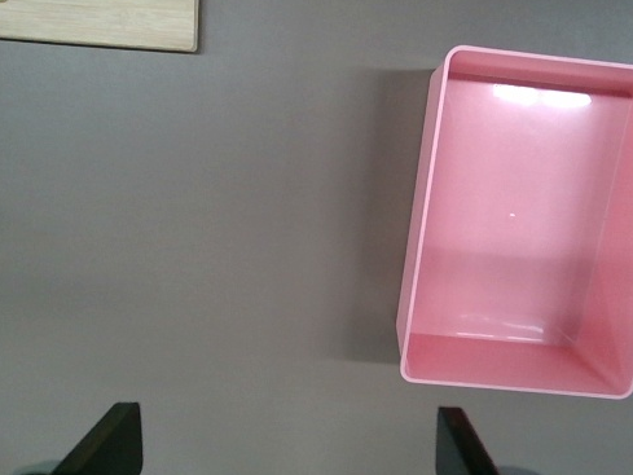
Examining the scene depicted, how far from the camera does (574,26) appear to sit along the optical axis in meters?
0.512

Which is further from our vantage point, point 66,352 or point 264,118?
point 66,352

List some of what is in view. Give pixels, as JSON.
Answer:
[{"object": "bin", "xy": [421, 245]}]

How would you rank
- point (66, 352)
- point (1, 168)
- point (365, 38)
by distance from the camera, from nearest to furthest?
point (365, 38)
point (1, 168)
point (66, 352)

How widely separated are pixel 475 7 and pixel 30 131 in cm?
49.1

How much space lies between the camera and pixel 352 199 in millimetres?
558

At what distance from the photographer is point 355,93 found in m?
0.531

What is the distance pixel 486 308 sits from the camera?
585 millimetres

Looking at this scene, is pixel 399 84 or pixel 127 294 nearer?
pixel 399 84

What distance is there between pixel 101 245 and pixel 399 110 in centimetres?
36.5

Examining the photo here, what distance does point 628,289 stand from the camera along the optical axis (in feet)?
1.688

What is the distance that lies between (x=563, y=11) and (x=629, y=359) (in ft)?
1.202

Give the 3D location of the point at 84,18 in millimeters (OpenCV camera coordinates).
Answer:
(-235, -222, 507)

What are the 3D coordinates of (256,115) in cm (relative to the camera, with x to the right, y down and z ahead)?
(-6.4, -13.1, 53.8)

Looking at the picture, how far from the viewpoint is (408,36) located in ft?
1.697

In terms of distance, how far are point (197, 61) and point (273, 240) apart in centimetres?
20.8

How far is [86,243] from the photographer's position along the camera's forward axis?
572mm

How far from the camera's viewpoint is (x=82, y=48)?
52.3 centimetres
